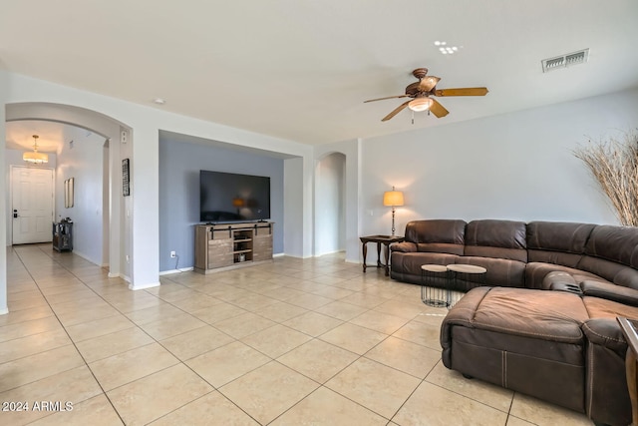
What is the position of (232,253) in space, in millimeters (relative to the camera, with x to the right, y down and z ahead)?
(-1626, 771, 5379)

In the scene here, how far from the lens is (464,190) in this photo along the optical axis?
4777 millimetres

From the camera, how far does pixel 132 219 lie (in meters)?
4.06

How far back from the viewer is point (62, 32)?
7.72 ft

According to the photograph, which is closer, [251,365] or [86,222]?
[251,365]

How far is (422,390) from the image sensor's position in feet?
5.92

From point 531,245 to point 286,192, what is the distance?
195 inches

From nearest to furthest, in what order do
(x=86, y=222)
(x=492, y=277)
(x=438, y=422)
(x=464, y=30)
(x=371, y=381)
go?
1. (x=438, y=422)
2. (x=371, y=381)
3. (x=464, y=30)
4. (x=492, y=277)
5. (x=86, y=222)

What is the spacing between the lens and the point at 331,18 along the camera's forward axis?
217cm

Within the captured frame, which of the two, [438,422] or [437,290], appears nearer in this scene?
[438,422]

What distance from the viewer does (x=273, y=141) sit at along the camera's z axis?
589cm

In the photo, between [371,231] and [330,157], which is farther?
[330,157]

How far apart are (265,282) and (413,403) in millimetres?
3079

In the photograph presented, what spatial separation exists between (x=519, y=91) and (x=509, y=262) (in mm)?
2150

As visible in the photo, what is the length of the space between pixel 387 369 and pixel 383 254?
3.71 metres

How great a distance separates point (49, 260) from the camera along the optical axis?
20.1ft

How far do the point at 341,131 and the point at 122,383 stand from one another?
4.75 m

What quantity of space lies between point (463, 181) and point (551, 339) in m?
3.56

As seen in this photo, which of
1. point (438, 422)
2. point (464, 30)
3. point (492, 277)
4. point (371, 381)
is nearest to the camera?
point (438, 422)

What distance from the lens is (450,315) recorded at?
2018 mm

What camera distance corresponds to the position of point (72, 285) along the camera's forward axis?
13.8 ft

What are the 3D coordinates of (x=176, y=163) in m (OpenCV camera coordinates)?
(-2.55, -0.90, 5.12)

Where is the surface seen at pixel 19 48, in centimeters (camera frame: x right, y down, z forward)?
(-271, -149, 258)
